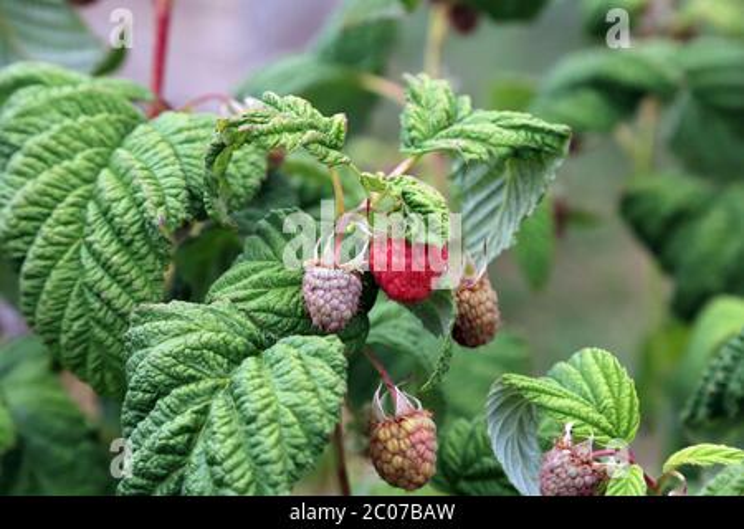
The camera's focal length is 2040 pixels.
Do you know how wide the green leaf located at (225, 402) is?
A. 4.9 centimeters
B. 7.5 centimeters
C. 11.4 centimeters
A
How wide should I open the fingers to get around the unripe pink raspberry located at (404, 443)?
1.6 centimeters
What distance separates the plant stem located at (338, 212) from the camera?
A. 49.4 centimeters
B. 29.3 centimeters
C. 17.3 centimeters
A
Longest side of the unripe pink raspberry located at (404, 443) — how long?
2.4 centimeters
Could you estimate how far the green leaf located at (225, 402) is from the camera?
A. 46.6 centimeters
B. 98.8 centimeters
A
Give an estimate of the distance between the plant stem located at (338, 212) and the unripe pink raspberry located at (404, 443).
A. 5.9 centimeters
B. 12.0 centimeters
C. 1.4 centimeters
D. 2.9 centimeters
A
